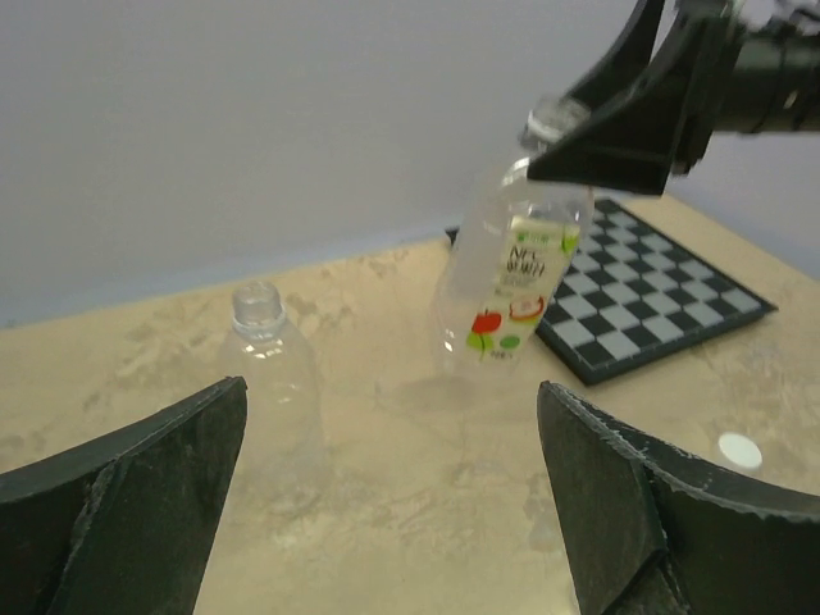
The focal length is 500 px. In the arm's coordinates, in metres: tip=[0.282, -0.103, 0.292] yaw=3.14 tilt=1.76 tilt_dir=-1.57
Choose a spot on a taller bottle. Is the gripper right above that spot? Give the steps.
Taller bottle: at (522, 231)
Going straight down, the gripper lands: below the picture
Error right in the picture ≈ 0.083 m
Error up in the picture ≈ 0.195 m
Picture right, in the arm's axes = (cos(yaw), sin(yaw)) = (cos(3.14), sin(3.14)) = (-1.000, 0.002)
Picture up, in the arm's axes = (-sin(yaw), cos(yaw)) = (-0.002, -1.000)
Move = error right × picture right + error up × picture up = 0.083 × (-1.000, 0.002) + 0.195 × (-0.002, -1.000) = (-0.083, -0.195) m
New position = tip + move = (0.282, -0.103) + (-0.083, -0.195) = (0.199, -0.298) m
Length of the move = √((-0.083)² + (-0.195)²) = 0.212 m
Lined up (within 0.02 m)? 0.212 ≥ 0.02, so no
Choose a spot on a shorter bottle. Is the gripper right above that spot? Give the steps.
Shorter bottle: at (283, 460)
Going straight down, the gripper lands: below the picture
Error right in the picture ≈ -0.082 m
Error up in the picture ≈ 0.127 m
Picture right, in the arm's axes = (cos(yaw), sin(yaw)) = (cos(3.14), sin(3.14)) = (-1.000, 0.002)
Picture up, in the arm's axes = (-sin(yaw), cos(yaw)) = (-0.002, -1.000)
Move = error right × picture right + error up × picture up = -0.082 × (-1.000, 0.002) + 0.127 × (-0.002, -1.000) = (0.082, -0.127) m
New position = tip + move = (0.282, -0.103) + (0.082, -0.127) = (0.364, -0.230) m
Length of the move = √(0.082² + (-0.127)²) = 0.151 m
Lined up (within 0.02 m)? 0.151 ≥ 0.02, so no
